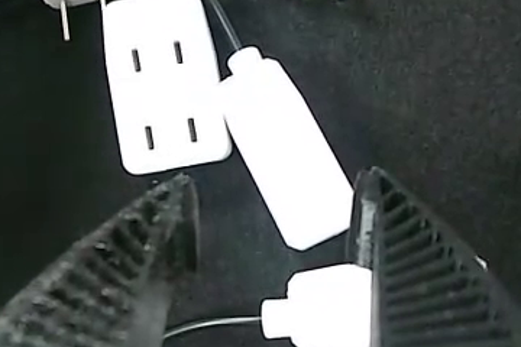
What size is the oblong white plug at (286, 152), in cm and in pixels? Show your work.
Physical span ≈ 5.5 cm
Endpoints: (237, 53), (329, 237)
Span in the image = √((329 − 237)² + (237 − 53)²) = 206 px
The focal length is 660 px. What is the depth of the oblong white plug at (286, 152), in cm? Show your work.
Distance = focal length × physical span / span in the image = 660 × 5.5 / 206 = 17.6 cm
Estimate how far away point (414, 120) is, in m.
0.190
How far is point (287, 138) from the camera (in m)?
0.165
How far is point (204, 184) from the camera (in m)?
0.192
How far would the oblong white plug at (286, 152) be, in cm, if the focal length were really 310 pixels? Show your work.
Distance = focal length × physical span / span in the image = 310 × 5.5 / 206 = 8.3 cm
